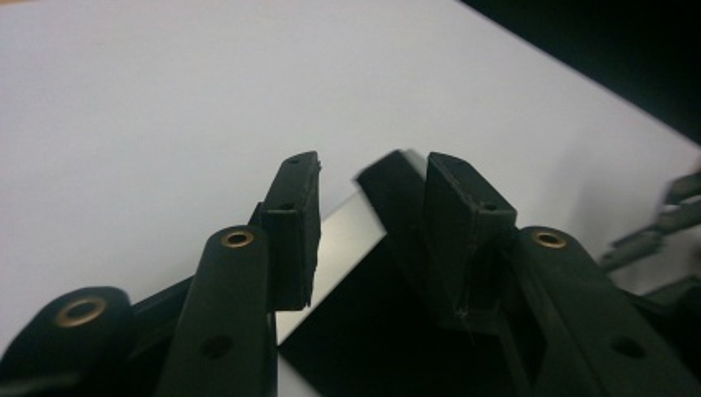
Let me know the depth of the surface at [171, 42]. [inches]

10.5

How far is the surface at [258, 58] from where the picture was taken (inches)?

11.2

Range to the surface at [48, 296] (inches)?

5.6

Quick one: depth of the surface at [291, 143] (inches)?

9.3

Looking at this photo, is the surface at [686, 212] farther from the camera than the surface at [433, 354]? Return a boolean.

true

